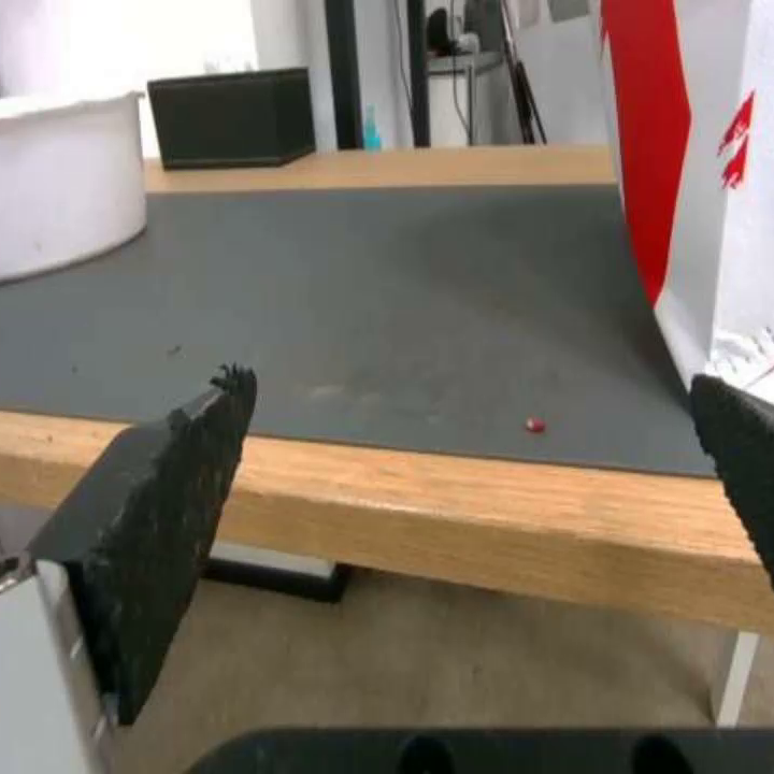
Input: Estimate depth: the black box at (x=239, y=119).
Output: 74.8 cm.
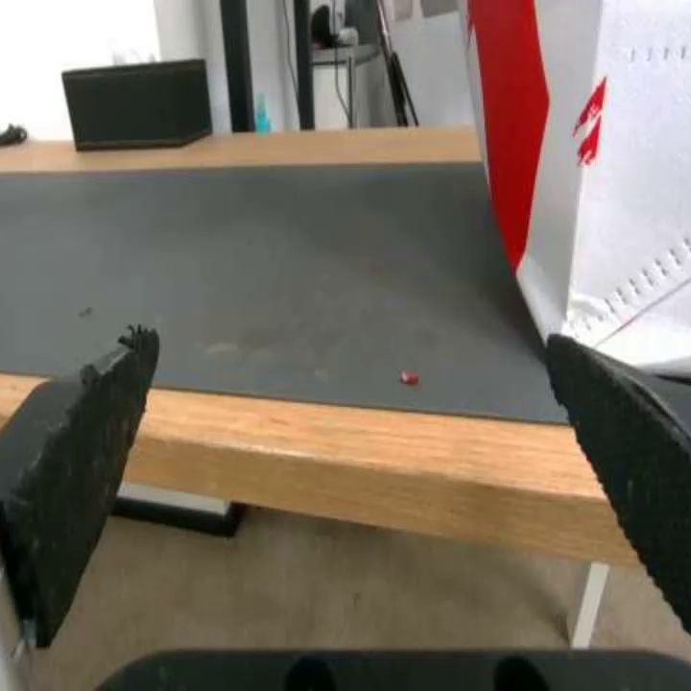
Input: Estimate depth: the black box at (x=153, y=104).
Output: 74.4 cm.
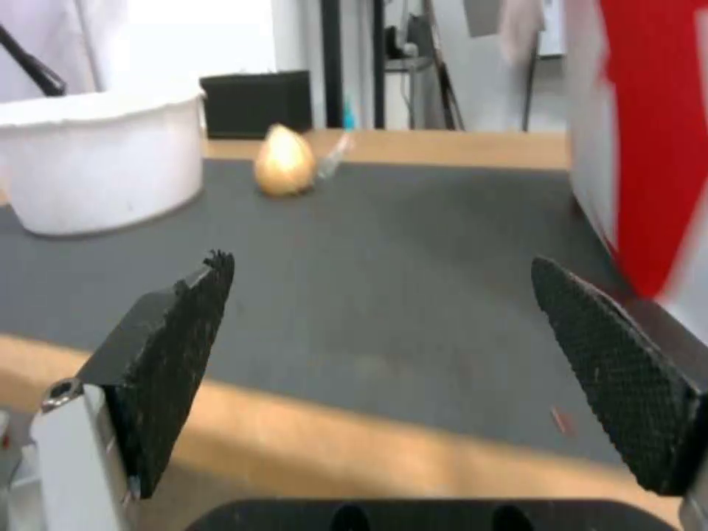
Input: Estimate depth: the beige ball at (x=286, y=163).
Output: 43.2 cm.
